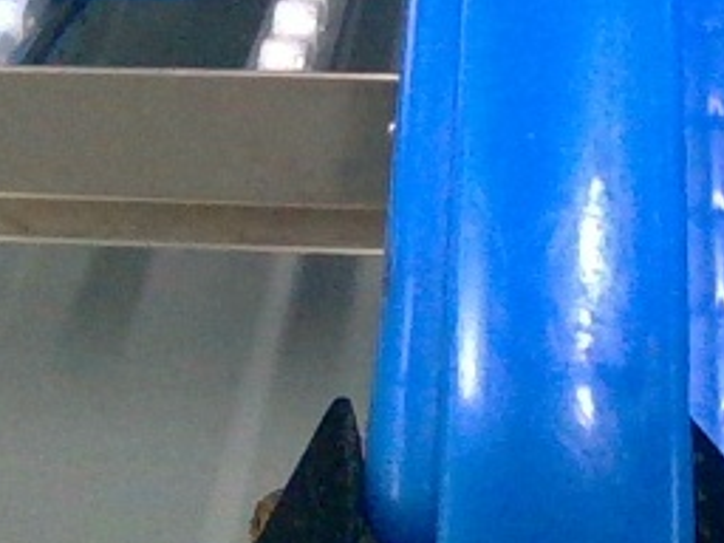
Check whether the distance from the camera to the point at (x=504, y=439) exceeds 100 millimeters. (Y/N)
N
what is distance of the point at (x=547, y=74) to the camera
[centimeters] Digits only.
7.5
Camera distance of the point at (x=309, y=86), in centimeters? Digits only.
48.0
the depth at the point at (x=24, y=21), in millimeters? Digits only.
567
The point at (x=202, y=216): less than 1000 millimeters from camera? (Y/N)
Y
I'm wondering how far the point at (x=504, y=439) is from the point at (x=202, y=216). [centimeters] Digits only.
47.3
